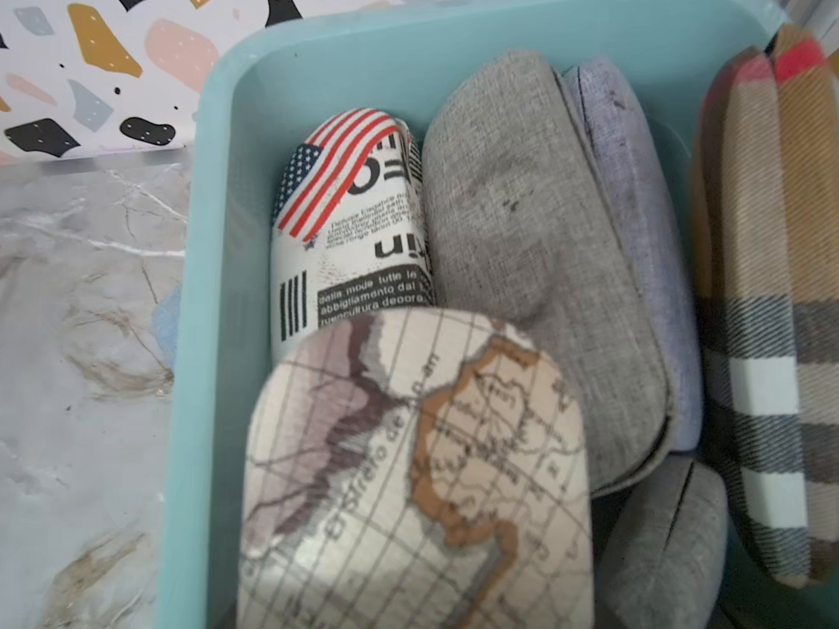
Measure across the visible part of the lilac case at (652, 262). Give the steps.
Actual size ≈ 14.2 cm
Edges: (593, 59), (701, 426)
Size in the image = √((701 − 593)² + (426 − 59)²) = 383 px
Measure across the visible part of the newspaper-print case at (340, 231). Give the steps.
Actual size ≈ 6.0 cm
Edges: (271, 239), (423, 223)
Size in the image = √((423 − 271)² + (239 − 223)²) = 153 px
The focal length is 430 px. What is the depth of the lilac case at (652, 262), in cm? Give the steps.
Depth = focal length × actual size / size in the image = 430 × 14.2 / 383 = 15.9 cm
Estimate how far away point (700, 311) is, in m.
0.14
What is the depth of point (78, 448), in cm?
29.1
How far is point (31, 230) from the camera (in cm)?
36.7
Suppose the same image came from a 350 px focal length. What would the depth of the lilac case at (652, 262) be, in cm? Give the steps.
Depth = focal length × actual size / size in the image = 350 × 14.2 / 383 = 13.0 cm
